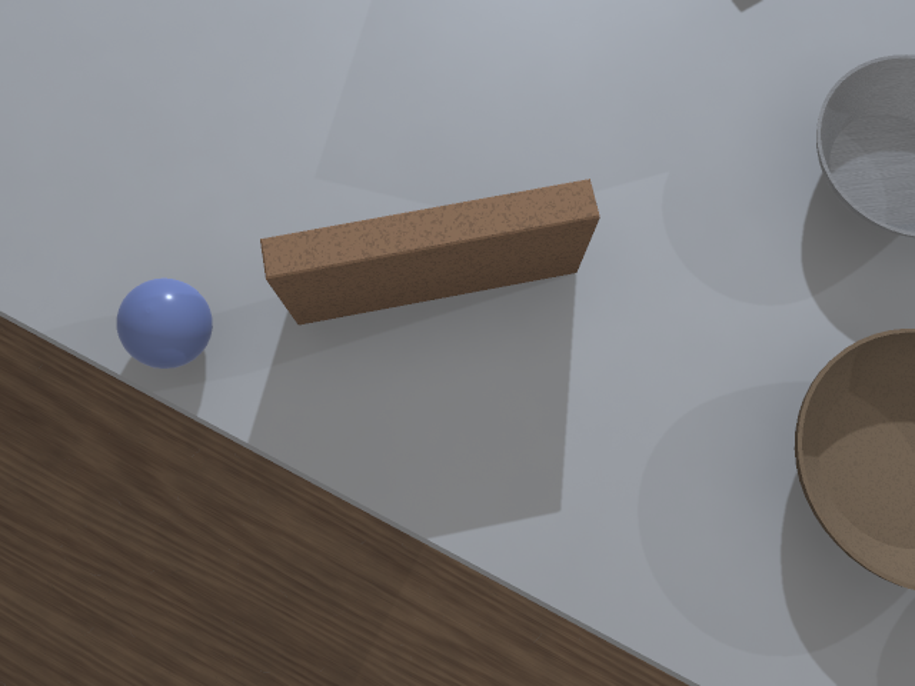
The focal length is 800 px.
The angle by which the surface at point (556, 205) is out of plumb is 90 degrees.
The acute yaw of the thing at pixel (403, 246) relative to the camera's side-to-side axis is 11 degrees.
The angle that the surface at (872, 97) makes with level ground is 54 degrees.
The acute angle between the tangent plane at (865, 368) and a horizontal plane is 40 degrees.
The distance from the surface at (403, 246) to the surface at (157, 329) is 109 millimeters.
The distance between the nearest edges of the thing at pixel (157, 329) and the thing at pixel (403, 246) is 34 millimeters.
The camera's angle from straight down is 15 degrees.
